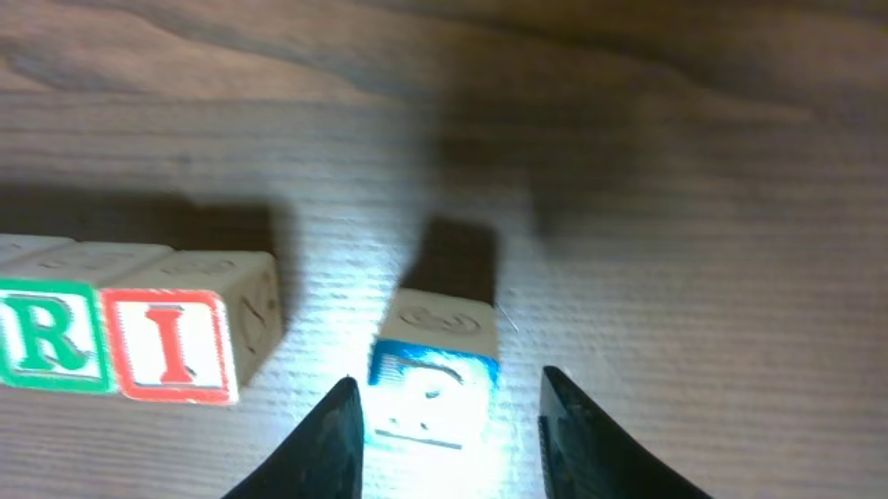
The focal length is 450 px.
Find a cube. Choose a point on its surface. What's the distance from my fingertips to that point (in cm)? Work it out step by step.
Where the fingertips would meet: at (438, 412), depth ~ 9.5 cm
Cube: at (192, 309), depth ~ 10.2 cm
Ahead = object depth - fingertip depth = 10.2 - 9.5 = 0.7 cm
Right of the fingertips ~ -5.6 cm
Down from the fingertips ~ -2.1 cm
Distance = sqrt(ahead**2 + right**2 + down**2) = sqrt(0.7**2 + (-5.6)**2 + (-2.1)**2) = 6.0 cm
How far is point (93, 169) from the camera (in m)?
0.126
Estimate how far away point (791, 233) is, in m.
0.119
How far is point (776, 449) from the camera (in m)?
0.137
